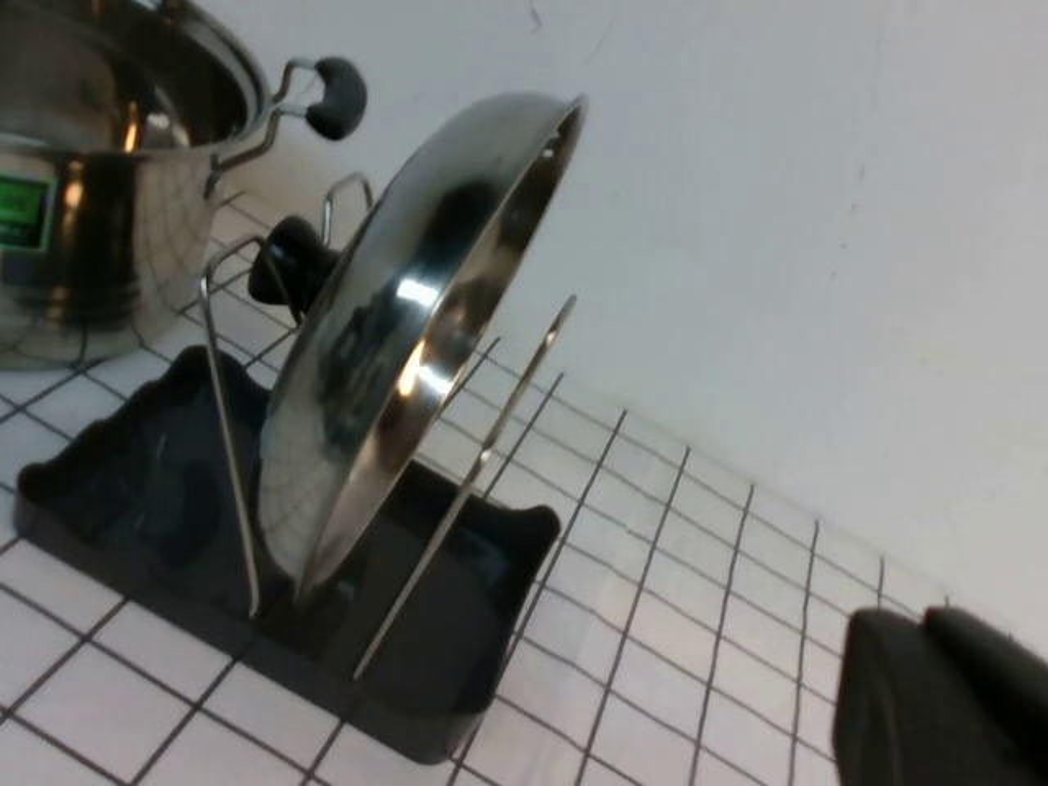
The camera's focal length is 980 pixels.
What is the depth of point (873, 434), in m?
0.629
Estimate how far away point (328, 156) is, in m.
0.645
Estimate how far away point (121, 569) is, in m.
0.389
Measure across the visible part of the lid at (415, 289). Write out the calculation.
Real size ≈ 18.2 cm
Endpoints: (267, 547), (529, 93)
Apparent size = √((529 - 267)² + (547 - 93)²) = 524 px
